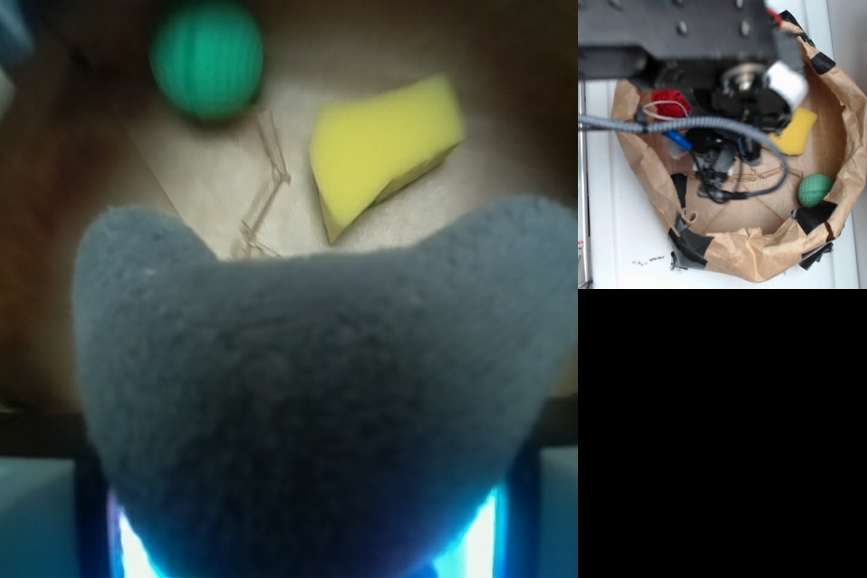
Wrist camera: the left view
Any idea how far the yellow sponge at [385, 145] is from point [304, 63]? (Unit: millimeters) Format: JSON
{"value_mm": 53}

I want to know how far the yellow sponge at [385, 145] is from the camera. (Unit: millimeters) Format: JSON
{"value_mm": 159}

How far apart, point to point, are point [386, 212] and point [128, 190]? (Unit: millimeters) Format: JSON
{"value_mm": 114}

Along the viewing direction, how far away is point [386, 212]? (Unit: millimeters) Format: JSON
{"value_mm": 172}

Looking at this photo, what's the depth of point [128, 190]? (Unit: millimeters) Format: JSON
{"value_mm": 175}

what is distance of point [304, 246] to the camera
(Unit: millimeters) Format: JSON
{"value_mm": 173}

